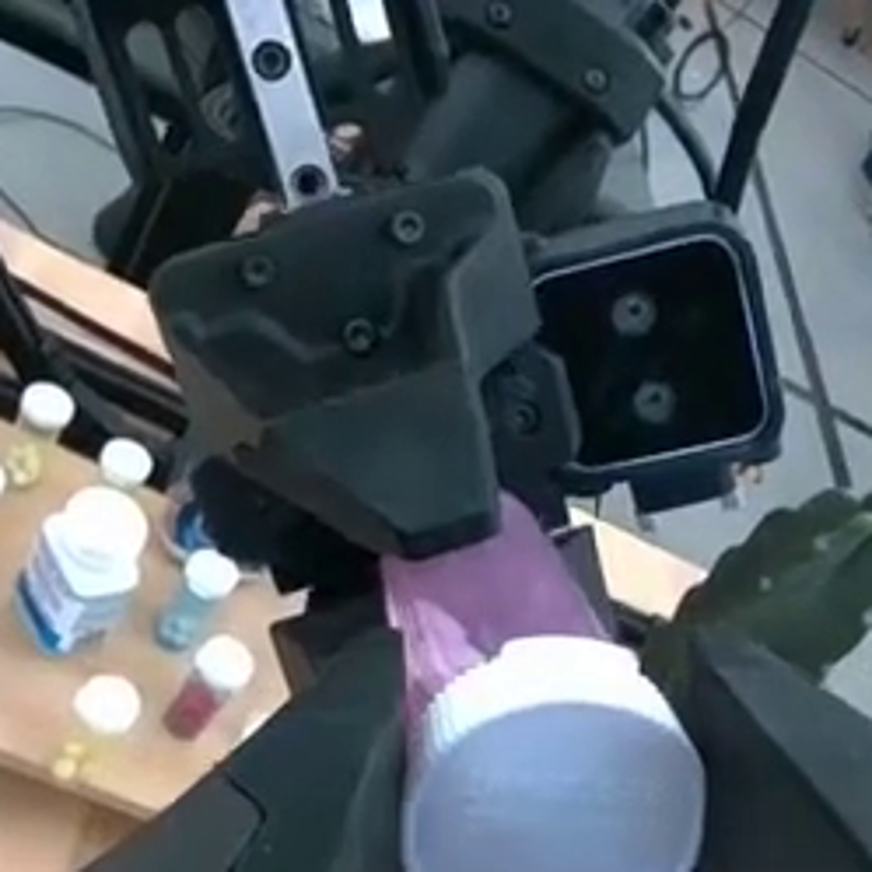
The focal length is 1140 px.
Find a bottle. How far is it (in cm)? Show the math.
Pixel: (85, 569)
Opposite edges: (35, 550), (130, 594)
Span in the image = √((130 - 35)² + (594 - 550)²) = 105 px
Physical span ≈ 5.0 cm
Depth = focal length · physical span / span in the image = 1140 · 5.0 / 105 = 54.3 cm
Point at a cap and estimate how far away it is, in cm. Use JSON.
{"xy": [551, 849], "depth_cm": 9.0}
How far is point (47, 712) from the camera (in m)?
0.553
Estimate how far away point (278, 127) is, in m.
0.188
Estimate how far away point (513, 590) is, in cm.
11.6
